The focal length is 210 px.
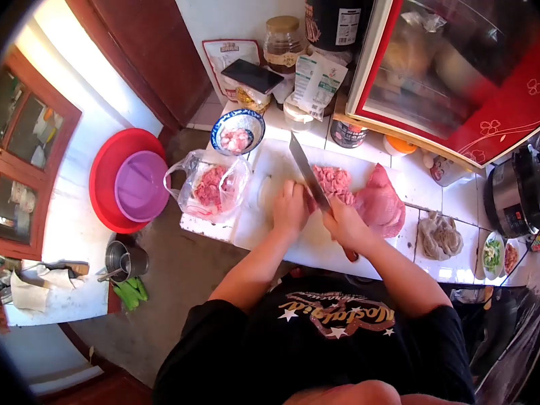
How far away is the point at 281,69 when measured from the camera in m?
0.43

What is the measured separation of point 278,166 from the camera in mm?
528

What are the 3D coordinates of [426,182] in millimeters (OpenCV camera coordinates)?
(468, -63, 493)

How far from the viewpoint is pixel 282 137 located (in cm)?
56.5

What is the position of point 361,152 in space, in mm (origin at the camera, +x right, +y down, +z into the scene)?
(258, -144, 534)

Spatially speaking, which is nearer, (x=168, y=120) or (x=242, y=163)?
(x=242, y=163)

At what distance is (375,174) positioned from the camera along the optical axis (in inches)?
18.73

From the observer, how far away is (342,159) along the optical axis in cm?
52.2

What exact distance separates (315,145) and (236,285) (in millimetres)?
404

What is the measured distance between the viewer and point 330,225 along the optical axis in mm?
369

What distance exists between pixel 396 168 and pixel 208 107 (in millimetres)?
1785

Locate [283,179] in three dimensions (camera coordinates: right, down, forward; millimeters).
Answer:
(34, -57, 515)

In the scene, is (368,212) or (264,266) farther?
(368,212)

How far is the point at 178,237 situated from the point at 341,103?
4.329ft

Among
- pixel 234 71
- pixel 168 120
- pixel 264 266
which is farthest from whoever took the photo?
pixel 168 120

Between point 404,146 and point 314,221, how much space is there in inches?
13.06

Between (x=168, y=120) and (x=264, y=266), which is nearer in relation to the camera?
(x=264, y=266)

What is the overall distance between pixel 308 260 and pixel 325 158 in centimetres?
26.4

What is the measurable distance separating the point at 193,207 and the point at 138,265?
1363 mm

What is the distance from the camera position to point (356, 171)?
19.65 inches

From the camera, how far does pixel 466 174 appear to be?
391 millimetres

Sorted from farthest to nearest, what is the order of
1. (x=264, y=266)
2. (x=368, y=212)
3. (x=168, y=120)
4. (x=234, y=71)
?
(x=168, y=120) > (x=234, y=71) > (x=368, y=212) > (x=264, y=266)

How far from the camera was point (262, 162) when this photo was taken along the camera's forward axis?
1.758 ft
